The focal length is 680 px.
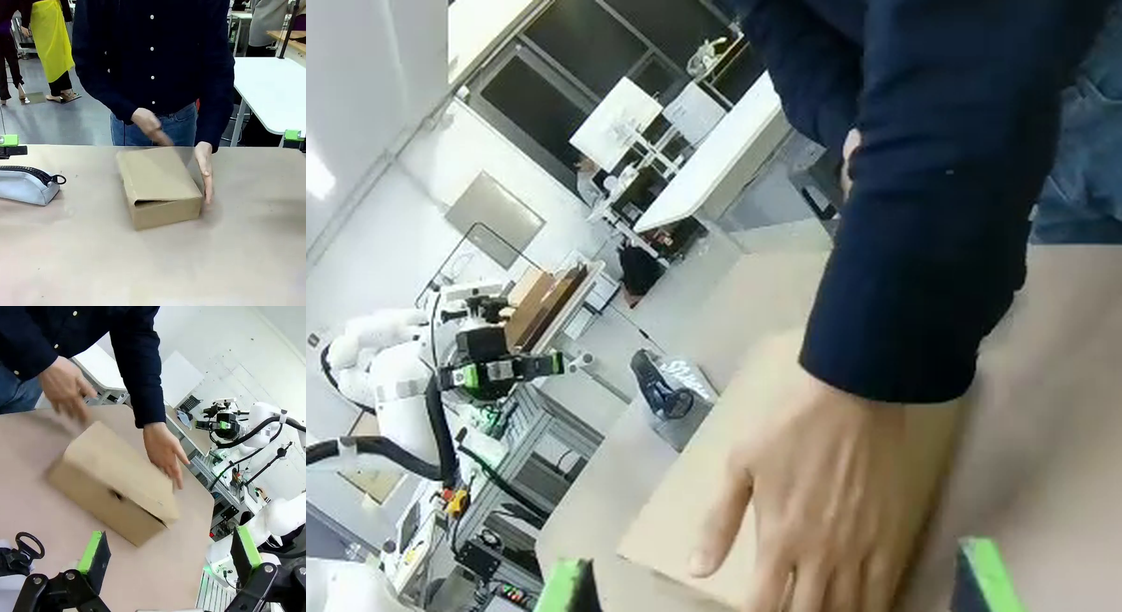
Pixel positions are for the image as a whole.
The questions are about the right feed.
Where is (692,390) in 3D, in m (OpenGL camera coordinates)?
(-0.027, -0.104, -0.835)

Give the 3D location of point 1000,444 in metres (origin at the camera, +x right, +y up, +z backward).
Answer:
(0.196, -0.092, -0.425)

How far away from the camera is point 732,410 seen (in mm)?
601

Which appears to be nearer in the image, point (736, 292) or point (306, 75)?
point (736, 292)

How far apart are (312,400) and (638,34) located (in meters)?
4.609

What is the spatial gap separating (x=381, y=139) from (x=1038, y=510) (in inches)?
221.65

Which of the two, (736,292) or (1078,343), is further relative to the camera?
(736,292)

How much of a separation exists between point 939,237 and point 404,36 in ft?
14.209

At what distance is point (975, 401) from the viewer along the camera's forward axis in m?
0.476

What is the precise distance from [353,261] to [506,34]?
98.95 inches

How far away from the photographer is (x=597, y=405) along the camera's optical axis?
11.537ft

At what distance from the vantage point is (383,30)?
3384mm

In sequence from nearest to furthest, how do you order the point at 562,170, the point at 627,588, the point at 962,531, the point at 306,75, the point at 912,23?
the point at 912,23, the point at 962,531, the point at 627,588, the point at 306,75, the point at 562,170

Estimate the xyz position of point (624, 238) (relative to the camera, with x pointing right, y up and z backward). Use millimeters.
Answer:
(-676, 517, -5102)

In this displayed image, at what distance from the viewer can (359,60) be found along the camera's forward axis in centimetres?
338.8

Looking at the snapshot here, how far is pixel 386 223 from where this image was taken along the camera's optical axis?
18.375ft

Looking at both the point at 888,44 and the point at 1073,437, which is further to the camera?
the point at 1073,437

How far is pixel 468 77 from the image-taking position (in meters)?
5.832

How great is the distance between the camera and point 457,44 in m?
5.539

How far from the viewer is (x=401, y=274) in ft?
18.529

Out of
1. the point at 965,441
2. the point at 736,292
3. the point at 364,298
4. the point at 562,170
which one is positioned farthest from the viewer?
the point at 562,170

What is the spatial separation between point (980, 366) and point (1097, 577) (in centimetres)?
21.8

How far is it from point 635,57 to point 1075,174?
247.91 inches
